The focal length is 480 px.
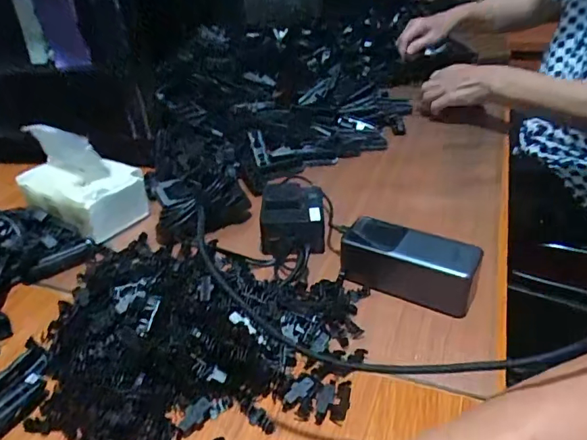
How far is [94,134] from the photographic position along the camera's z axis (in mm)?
760

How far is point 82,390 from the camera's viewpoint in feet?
1.248

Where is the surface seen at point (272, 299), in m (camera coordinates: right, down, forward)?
(-0.019, 0.073, 0.439)

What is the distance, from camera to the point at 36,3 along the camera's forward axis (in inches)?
26.10

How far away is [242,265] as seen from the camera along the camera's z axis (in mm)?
506

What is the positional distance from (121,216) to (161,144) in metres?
0.166

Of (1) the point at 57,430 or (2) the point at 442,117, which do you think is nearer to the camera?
(1) the point at 57,430

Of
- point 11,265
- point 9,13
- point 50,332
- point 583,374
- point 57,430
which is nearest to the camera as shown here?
point 583,374

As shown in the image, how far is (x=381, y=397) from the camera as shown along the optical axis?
37.6 centimetres

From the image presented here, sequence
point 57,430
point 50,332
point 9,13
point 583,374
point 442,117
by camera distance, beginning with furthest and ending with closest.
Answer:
point 442,117, point 9,13, point 50,332, point 57,430, point 583,374

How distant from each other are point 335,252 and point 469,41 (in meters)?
0.841

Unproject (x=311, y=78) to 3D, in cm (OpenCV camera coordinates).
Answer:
(4.3, -34.4, 116.8)

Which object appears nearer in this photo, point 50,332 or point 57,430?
point 57,430

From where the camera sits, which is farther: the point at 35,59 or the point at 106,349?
the point at 35,59

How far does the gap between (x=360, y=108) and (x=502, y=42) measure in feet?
1.922

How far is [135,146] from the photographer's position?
0.741 metres

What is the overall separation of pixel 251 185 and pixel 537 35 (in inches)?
35.87

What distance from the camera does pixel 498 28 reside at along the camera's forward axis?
1118mm

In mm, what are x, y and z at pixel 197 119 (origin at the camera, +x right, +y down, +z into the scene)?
(-159, -166, 796)

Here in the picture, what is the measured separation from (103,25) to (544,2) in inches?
35.90

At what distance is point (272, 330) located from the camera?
1.353 feet

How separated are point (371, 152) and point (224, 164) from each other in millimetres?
237

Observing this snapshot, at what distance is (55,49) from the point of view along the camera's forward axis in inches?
27.30
